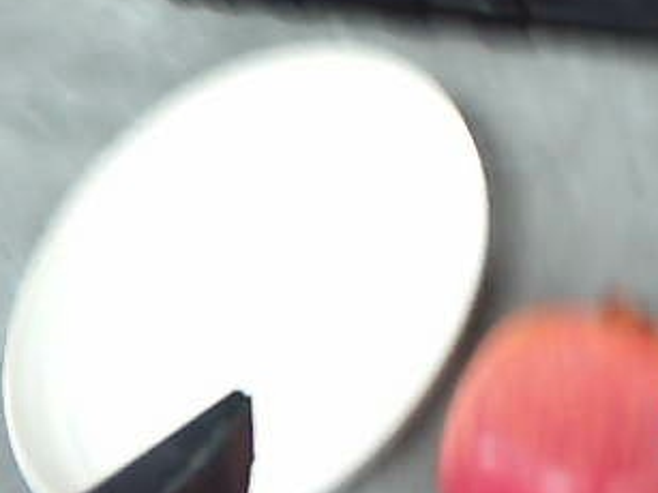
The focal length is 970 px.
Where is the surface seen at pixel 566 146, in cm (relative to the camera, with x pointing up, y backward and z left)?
(3.7, -34.8, -8.7)

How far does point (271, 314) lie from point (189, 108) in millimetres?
107

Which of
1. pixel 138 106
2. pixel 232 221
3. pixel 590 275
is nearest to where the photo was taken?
pixel 590 275

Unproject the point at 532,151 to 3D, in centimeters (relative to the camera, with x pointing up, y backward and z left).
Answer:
(3.5, -35.4, -7.6)

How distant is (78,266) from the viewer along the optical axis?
17.45 inches

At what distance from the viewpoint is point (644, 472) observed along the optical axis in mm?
212

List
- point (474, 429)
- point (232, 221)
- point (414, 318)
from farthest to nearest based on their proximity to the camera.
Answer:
point (232, 221)
point (414, 318)
point (474, 429)

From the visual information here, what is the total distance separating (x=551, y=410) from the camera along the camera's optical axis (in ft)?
0.730

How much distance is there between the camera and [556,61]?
37.0 centimetres

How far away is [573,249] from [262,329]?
12.4 cm

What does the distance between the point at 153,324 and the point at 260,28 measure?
0.156 m

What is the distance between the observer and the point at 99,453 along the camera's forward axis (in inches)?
15.26

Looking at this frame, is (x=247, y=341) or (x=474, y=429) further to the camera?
(x=247, y=341)

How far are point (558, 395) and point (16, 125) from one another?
0.388 metres

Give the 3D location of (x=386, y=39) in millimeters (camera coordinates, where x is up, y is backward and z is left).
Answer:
(92, -427, -25)

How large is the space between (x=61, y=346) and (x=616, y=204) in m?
0.239

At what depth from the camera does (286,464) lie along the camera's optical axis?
13.15 inches

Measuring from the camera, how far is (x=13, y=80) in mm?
554

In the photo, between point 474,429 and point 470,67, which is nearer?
point 474,429

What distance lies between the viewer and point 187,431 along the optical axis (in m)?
0.116

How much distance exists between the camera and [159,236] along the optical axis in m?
0.434

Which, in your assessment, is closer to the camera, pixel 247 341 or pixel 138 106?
pixel 247 341

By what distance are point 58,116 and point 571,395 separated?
1.200ft
